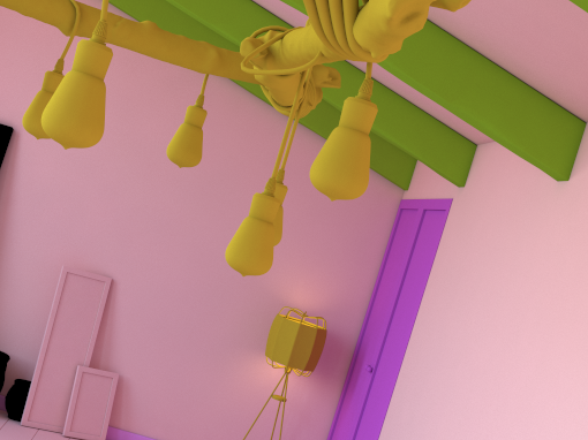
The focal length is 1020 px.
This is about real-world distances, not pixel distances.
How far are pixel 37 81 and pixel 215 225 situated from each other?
1822mm

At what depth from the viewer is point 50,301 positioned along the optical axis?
8163 millimetres

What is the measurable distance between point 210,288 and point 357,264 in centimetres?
123

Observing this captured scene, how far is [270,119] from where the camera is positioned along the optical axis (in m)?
8.32

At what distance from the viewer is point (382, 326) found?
7653 millimetres

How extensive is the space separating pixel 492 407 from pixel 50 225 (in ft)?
14.8

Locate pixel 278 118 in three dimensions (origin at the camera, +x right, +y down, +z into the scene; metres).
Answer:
(-0.13, -0.83, 8.32)

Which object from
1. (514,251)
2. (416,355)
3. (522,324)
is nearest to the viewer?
(522,324)

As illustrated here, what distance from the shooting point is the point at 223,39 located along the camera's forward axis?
8129 millimetres

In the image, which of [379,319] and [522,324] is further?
[379,319]

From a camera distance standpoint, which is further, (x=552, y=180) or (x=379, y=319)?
(x=379, y=319)

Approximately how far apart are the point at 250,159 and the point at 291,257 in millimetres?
862

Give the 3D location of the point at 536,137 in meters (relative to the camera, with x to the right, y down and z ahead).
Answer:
(1.11, -0.38, 4.74)

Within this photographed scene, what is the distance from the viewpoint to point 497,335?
505cm

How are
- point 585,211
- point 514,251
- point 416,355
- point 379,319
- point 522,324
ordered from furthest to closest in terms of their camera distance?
point 379,319, point 416,355, point 514,251, point 522,324, point 585,211

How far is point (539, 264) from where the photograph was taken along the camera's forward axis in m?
4.80

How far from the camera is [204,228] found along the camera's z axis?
8.28 meters

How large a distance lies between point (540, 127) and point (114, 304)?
176 inches

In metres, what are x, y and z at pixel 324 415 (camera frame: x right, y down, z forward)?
(0.25, 1.61, 8.40)

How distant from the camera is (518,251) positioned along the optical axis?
514cm

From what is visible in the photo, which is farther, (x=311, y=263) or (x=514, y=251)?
(x=311, y=263)

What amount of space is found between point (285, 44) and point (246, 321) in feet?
21.0

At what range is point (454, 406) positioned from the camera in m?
5.37
